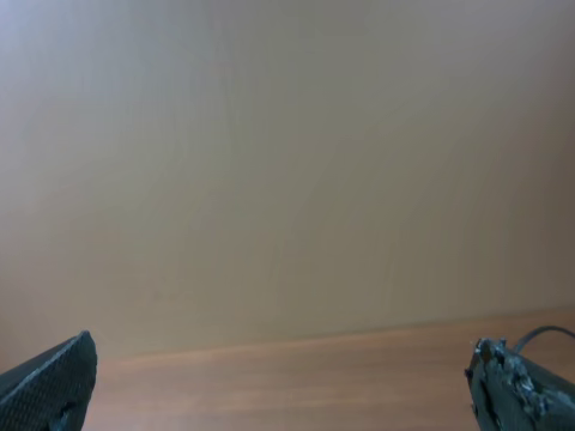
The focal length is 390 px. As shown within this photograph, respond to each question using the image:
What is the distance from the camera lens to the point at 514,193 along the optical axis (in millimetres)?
570

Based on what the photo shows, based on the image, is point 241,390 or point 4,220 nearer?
point 241,390

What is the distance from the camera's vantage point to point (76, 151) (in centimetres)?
69.4

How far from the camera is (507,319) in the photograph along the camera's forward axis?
1.964 ft

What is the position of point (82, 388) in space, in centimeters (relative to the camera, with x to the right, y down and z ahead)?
(-4.7, 4.0, 8.8)

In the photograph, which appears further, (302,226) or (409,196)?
(302,226)

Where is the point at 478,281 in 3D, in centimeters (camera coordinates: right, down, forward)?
(30.1, 10.5, 61.2)

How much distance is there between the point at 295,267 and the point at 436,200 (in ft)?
0.83

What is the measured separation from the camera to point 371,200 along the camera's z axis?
24.17 inches

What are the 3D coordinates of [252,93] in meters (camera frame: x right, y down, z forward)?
(-0.055, -0.190, 0.606)

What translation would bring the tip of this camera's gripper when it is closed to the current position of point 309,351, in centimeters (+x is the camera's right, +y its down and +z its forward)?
(3.8, 19.3, 55.7)

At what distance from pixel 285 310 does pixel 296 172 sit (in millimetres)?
248

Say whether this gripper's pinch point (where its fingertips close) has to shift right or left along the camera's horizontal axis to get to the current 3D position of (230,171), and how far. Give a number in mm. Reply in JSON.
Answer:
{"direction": "left", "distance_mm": 94}

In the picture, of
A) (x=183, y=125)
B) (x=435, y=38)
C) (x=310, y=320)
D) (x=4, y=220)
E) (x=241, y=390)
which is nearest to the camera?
(x=435, y=38)

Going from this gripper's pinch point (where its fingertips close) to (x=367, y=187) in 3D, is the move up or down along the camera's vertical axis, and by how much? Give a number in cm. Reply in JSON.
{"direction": "up", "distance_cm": 7.9}

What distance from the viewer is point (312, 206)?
0.64m

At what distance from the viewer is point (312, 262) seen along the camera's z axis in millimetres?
660

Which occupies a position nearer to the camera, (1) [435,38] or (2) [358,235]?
(1) [435,38]

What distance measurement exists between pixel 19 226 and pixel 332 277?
2.048 ft

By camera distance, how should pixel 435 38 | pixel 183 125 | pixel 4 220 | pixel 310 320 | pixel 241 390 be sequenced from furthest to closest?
1. pixel 4 220
2. pixel 310 320
3. pixel 183 125
4. pixel 241 390
5. pixel 435 38

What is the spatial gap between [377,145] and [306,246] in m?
0.20

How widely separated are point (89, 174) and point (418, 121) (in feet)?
1.88

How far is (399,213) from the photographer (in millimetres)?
610

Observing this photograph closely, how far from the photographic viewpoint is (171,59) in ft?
2.02

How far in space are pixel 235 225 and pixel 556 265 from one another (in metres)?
0.51

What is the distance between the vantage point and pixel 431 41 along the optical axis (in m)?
0.54

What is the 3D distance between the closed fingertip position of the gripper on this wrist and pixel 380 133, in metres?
0.53
